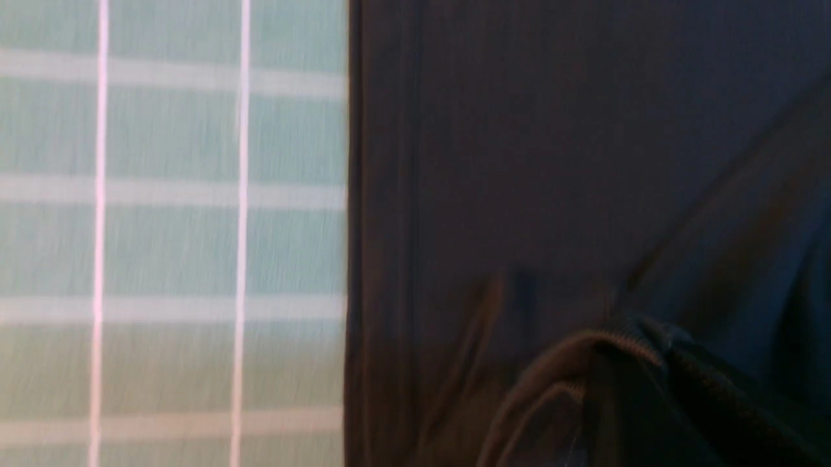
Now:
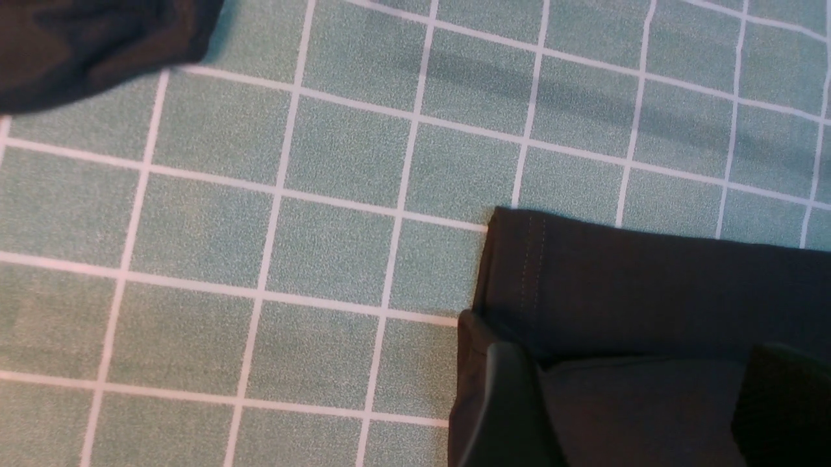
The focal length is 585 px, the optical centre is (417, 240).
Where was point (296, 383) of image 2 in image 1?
out of view
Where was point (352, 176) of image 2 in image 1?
out of view
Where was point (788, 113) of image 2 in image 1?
out of view
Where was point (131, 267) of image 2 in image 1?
out of view
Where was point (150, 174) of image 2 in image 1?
out of view
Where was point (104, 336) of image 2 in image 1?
out of view
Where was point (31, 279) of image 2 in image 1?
out of view
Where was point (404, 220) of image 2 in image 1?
out of view
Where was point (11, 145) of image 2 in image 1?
out of view
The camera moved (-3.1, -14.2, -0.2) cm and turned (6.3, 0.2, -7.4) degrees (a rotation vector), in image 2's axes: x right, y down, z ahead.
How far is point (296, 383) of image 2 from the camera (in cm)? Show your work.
Match in image 1: out of view, so can't triangulate
Depth ≈ 22.1 cm
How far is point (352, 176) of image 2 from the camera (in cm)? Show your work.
Match in image 1: out of view, so can't triangulate
Depth ≈ 23.0 cm
